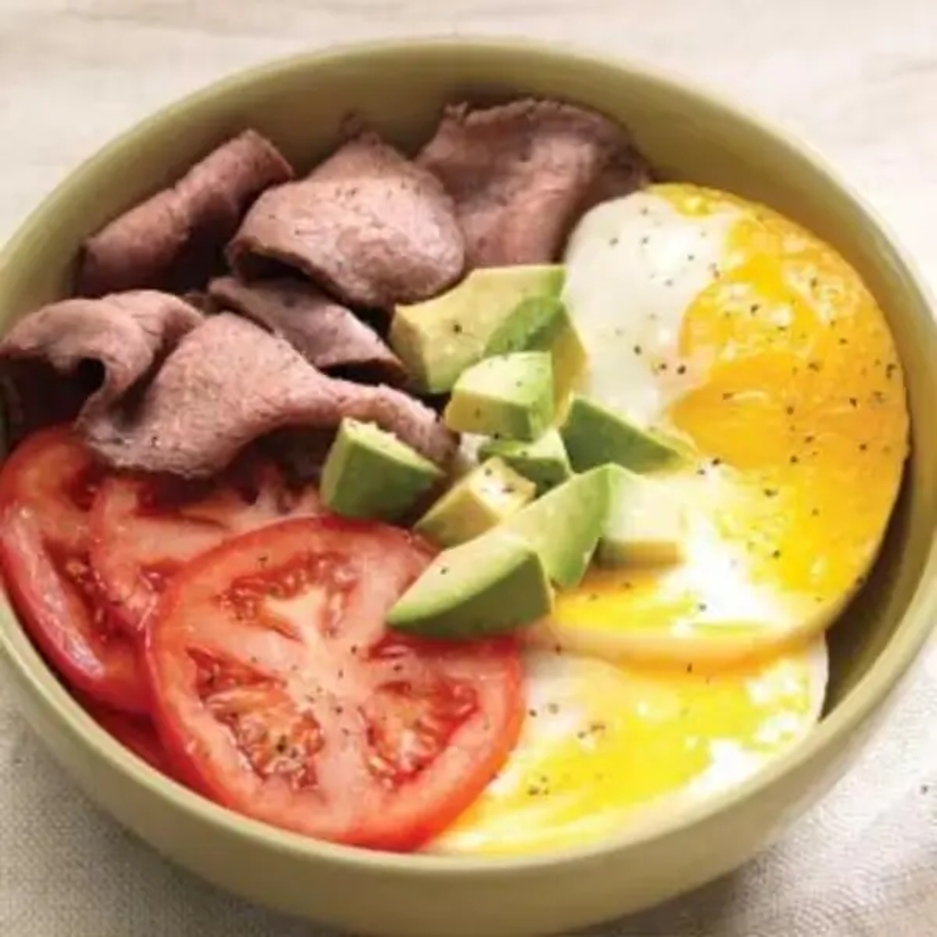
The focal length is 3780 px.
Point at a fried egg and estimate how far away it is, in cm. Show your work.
Pixel: (741, 419)
Edge pixels: (717, 194), (750, 653)
Size in the image = sqrt((750 - 717)^2 + (653 - 194)^2) = 460 px
Real size ≈ 8.6 cm
Distance from the camera = focal length * real size / size in the image = 3780 * 8.6 / 460 = 70.7 cm
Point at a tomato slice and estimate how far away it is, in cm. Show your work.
Pixel: (325, 686)
Edge pixels: (163, 595), (488, 780)
Size in the image = sqrt((488 - 163)^2 + (780 - 595)^2) = 374 px
Real size ≈ 6.5 cm
Distance from the camera = focal length * real size / size in the image = 3780 * 6.5 / 374 = 65.7 cm
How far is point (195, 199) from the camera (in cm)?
72.4
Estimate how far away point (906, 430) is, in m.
0.70
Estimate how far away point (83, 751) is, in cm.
64.3
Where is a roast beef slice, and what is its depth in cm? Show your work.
Pixel: (247, 403)
Edge pixels: (85, 425), (428, 409)
Size in the image = sqrt((428 - 85)^2 + (425 - 409)^2) = 343 px
Real size ≈ 6.3 cm
Distance from the camera = focal length * real size / size in the image = 3780 * 6.3 / 343 = 69.4 cm
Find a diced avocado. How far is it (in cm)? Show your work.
Pixel: (464, 320)
Edge pixels: (403, 363), (559, 266)
Size in the image = sqrt((559 - 403)^2 + (363 - 266)^2) = 184 px
Real size ≈ 3.5 cm
Distance from the camera = focal length * real size / size in the image = 3780 * 3.5 / 184 = 71.9 cm
